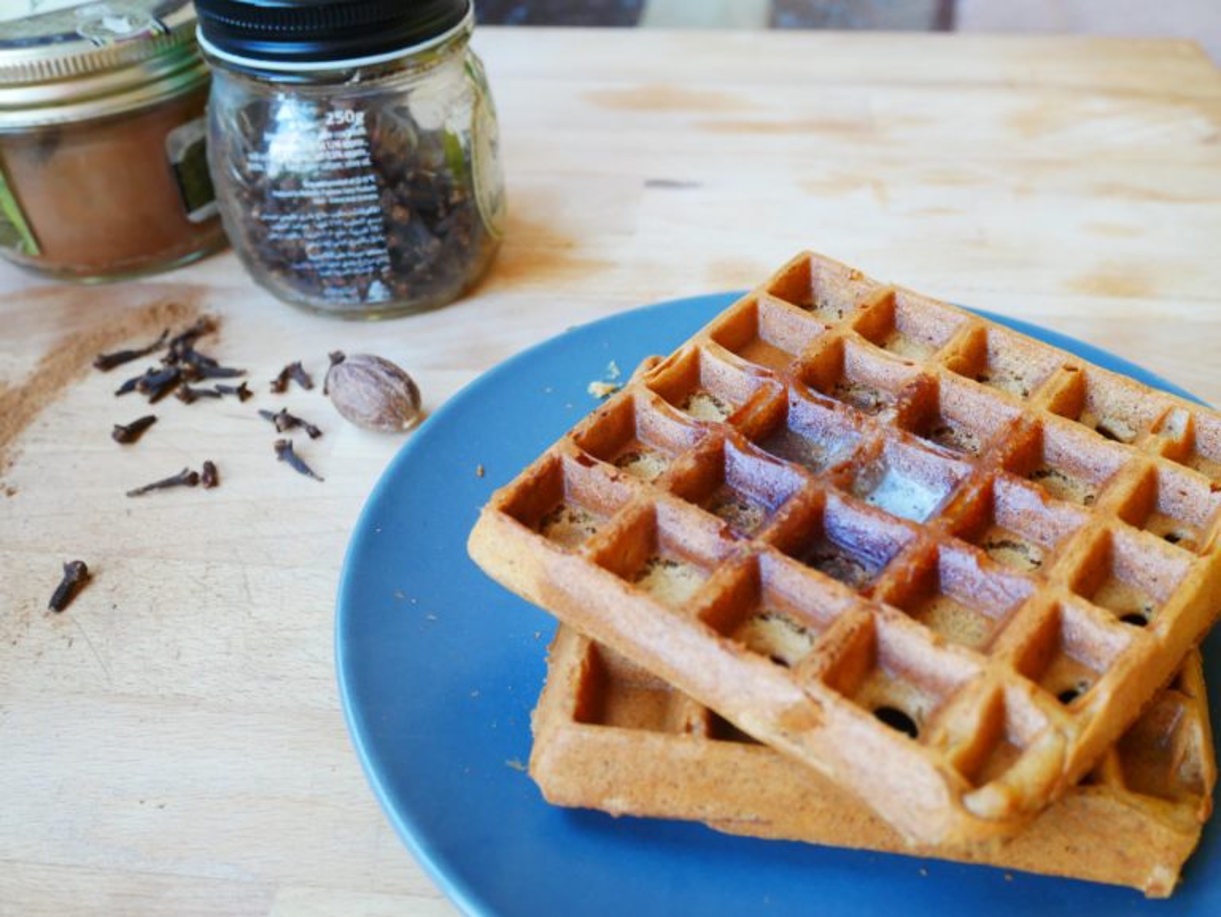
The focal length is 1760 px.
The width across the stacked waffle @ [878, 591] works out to 9.6 cm.
